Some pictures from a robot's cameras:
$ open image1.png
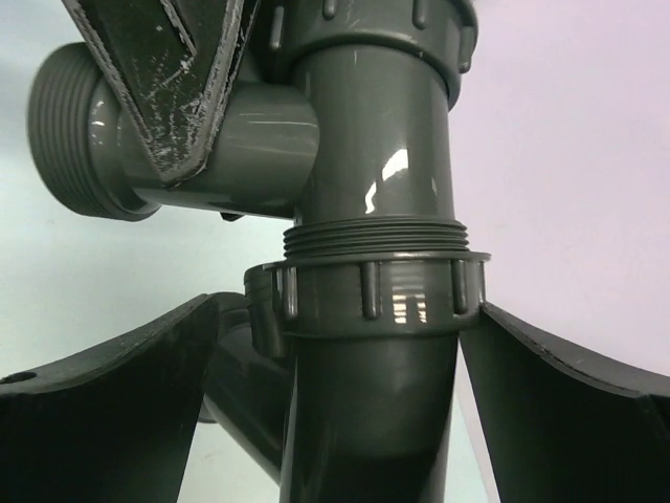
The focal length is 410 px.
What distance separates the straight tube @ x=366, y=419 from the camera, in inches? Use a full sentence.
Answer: The straight tube @ x=366, y=419 sits 4.1 inches from the camera.
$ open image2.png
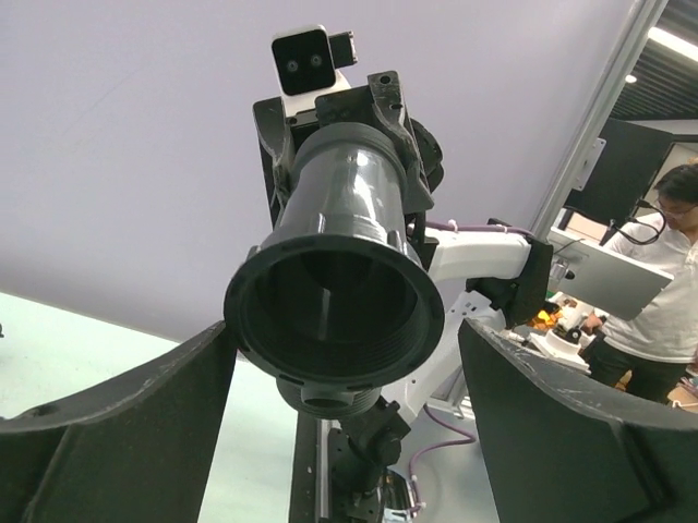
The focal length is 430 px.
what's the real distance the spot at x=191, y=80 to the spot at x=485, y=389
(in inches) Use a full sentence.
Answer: The distance of the spot at x=191, y=80 from the spot at x=485, y=389 is about 29.8 inches.
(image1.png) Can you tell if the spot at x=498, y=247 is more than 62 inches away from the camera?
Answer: no
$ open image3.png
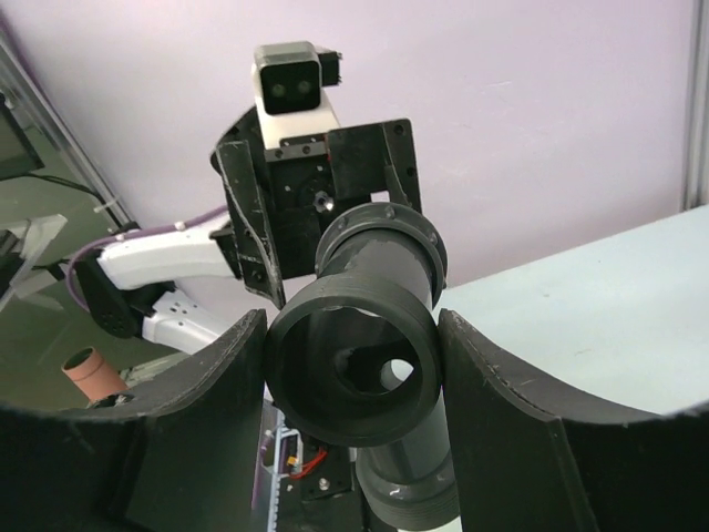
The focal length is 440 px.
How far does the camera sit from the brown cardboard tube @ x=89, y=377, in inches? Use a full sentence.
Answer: The distance from the camera to the brown cardboard tube @ x=89, y=377 is 32.6 inches.
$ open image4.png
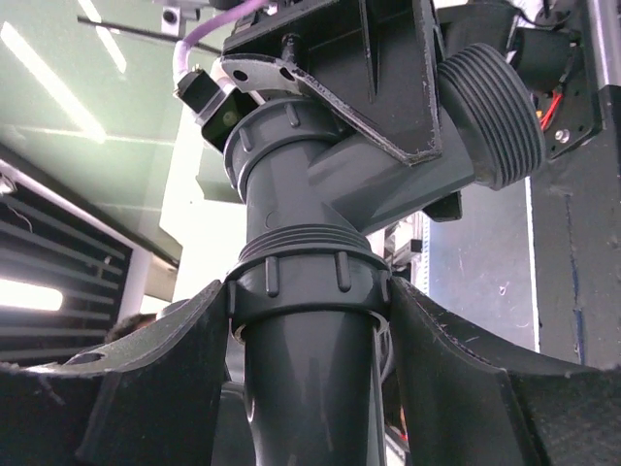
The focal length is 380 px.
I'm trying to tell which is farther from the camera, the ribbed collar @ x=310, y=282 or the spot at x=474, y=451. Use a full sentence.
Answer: In terms of distance to the camera, between the ribbed collar @ x=310, y=282 and the spot at x=474, y=451 the larger belongs to the ribbed collar @ x=310, y=282.
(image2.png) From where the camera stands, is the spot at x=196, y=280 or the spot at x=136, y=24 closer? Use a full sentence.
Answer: Of the spot at x=196, y=280 and the spot at x=136, y=24, the shallower in depth is the spot at x=136, y=24.
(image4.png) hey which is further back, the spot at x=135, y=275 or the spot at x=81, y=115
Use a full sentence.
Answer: Of the spot at x=135, y=275 and the spot at x=81, y=115, the more remote from the camera is the spot at x=135, y=275.
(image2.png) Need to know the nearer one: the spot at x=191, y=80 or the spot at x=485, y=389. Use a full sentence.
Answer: Checking the spot at x=191, y=80 against the spot at x=485, y=389, the one with less depth is the spot at x=485, y=389.
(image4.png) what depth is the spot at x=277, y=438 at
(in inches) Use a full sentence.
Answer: The photo places the spot at x=277, y=438 at a depth of 4.6 inches.
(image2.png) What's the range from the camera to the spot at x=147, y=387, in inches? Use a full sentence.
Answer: The camera depth at the spot at x=147, y=387 is 3.5 inches.
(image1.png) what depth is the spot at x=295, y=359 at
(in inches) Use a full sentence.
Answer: The estimated depth of the spot at x=295, y=359 from the camera is 4.5 inches.
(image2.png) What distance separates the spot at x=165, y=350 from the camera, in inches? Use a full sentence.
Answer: From where the picture was taken, the spot at x=165, y=350 is about 29.1 inches away.
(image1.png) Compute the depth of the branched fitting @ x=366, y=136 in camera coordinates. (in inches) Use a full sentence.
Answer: The camera is separated from the branched fitting @ x=366, y=136 by 4.1 inches.
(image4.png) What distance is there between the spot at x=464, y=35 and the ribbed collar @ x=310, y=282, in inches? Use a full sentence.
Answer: The distance of the spot at x=464, y=35 from the ribbed collar @ x=310, y=282 is about 13.8 inches.
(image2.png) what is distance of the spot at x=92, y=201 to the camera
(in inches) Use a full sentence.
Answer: In camera coordinates, the spot at x=92, y=201 has a depth of 30.1 inches.
